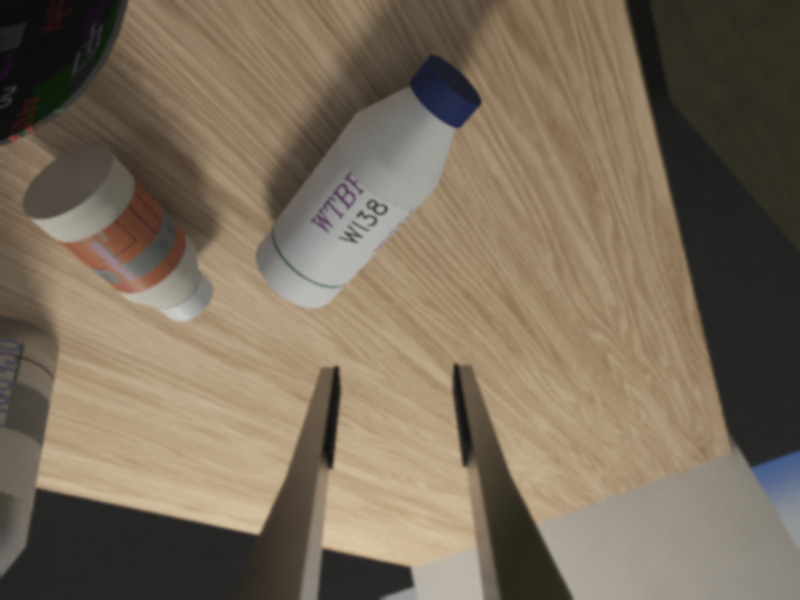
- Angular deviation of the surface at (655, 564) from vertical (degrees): 0
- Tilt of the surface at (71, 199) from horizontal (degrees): 89
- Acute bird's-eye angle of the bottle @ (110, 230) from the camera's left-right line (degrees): 74
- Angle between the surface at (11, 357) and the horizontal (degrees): 90
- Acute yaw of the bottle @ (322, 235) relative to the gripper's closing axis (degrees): 52
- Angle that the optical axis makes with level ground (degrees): 37
